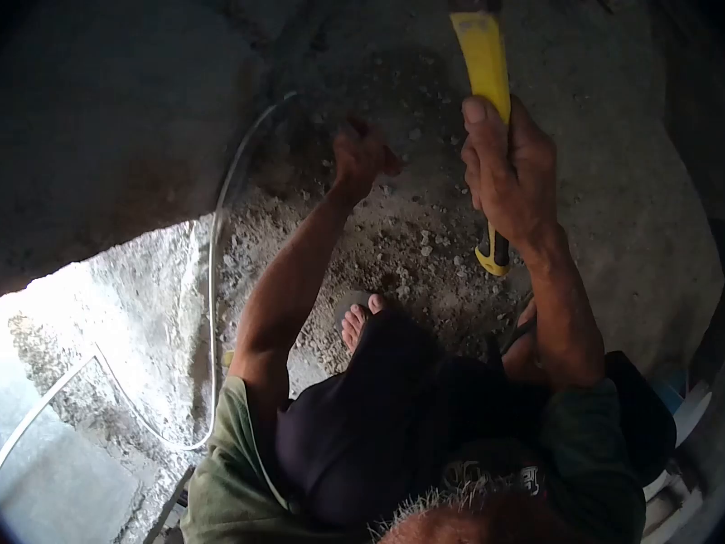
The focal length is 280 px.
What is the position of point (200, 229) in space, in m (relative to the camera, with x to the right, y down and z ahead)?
(-0.339, -0.092, 0.512)

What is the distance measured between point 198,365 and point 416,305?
579 millimetres

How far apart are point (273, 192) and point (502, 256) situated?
420 millimetres

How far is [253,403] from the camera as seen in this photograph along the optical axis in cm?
19.6

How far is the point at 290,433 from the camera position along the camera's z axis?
0.166 m

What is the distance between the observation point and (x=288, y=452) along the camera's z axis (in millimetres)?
154

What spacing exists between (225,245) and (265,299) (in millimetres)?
319

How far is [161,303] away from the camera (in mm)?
609

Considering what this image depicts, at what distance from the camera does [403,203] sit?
0.512 metres

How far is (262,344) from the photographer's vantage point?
27.2 cm

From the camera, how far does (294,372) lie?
625 millimetres

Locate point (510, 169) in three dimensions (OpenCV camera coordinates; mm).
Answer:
(96, -68, 156)

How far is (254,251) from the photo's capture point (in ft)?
1.804

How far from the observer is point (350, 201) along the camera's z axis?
1.179 feet

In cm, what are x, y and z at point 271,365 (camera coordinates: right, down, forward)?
(-9.1, 9.3, 25.8)

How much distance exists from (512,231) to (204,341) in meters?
0.695

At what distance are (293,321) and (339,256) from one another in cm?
25.6
